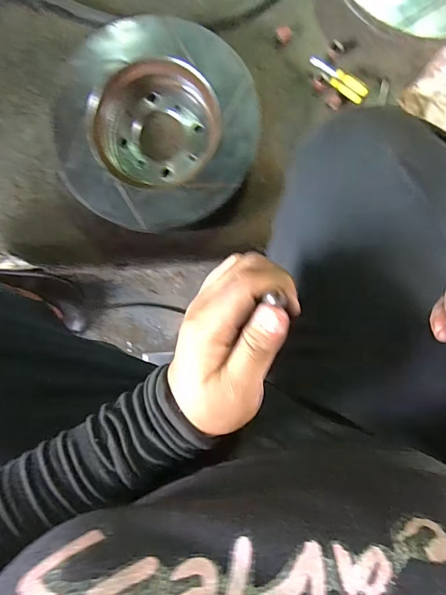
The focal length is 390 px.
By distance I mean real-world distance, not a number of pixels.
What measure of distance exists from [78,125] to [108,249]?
15.8cm

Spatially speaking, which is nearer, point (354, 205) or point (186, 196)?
point (354, 205)

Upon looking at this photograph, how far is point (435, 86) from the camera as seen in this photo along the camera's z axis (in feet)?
1.599

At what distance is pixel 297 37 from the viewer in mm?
510

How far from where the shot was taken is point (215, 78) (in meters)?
0.471

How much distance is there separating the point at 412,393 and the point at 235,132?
0.356 meters

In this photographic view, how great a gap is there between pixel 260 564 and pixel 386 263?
217mm

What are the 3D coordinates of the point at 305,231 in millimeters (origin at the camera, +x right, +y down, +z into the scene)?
(67, -54, 318)

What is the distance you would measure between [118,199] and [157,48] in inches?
7.79

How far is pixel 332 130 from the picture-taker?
0.309 metres

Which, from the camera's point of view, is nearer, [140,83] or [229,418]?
[229,418]

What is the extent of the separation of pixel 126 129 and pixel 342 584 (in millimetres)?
527

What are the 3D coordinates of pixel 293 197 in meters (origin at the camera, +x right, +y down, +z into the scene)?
(0.060, -0.086, 0.332)

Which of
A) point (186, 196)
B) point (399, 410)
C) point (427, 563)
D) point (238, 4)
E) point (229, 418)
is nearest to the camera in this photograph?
point (427, 563)

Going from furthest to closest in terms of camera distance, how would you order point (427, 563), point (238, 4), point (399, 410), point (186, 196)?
point (238, 4) > point (186, 196) > point (399, 410) > point (427, 563)

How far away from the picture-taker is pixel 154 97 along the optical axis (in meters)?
0.510

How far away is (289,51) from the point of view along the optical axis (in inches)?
20.14

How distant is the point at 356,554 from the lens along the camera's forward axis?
0.141 meters

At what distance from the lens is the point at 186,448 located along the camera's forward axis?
0.243 m

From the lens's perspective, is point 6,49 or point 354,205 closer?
point 354,205

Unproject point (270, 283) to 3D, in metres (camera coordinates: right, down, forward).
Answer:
(0.025, -0.007, 0.207)

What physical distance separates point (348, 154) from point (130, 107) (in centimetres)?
33.4

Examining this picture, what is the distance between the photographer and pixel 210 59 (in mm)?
469
